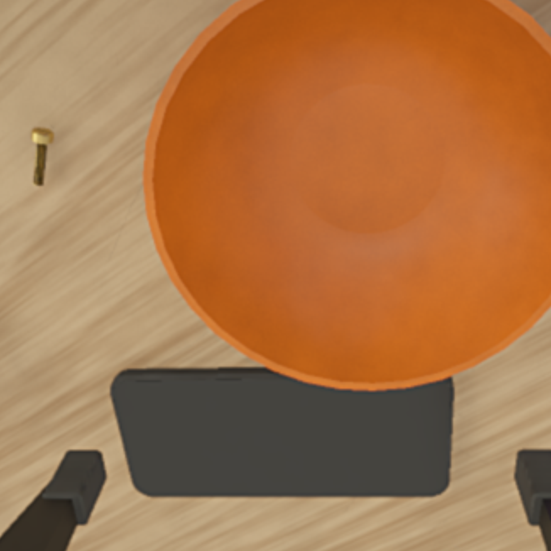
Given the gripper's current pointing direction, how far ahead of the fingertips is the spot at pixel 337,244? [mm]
130
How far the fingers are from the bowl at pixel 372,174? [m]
0.132
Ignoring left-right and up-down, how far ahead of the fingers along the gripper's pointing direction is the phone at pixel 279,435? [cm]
13.1
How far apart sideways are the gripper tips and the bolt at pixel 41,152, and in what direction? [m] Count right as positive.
-0.103
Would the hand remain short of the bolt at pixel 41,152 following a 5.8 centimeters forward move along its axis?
Yep.
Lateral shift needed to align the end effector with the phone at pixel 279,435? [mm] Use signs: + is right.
-20
